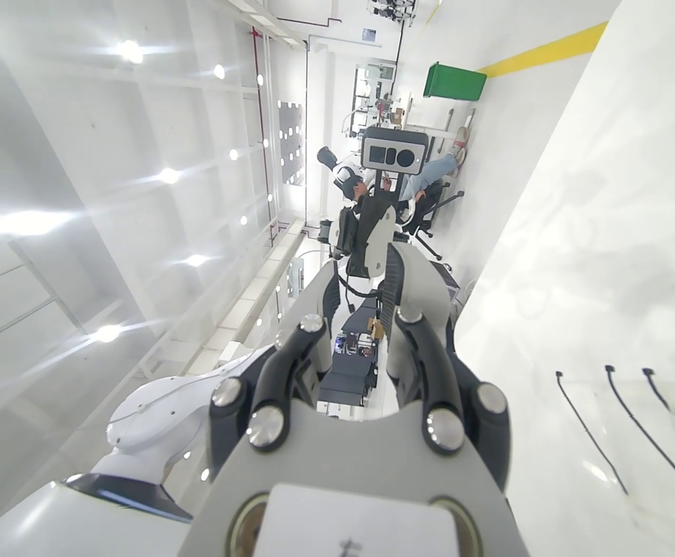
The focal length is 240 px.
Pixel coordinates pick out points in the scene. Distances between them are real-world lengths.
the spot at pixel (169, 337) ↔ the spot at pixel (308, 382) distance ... 17.2 ft
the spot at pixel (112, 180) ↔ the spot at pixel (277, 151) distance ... 11.8 ft
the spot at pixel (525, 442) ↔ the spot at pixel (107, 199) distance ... 14.4 ft
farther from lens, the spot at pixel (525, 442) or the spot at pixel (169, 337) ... the spot at pixel (169, 337)
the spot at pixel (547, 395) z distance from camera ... 0.9 ft
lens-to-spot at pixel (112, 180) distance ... 9.8 ft
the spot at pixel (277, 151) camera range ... 19.5 ft
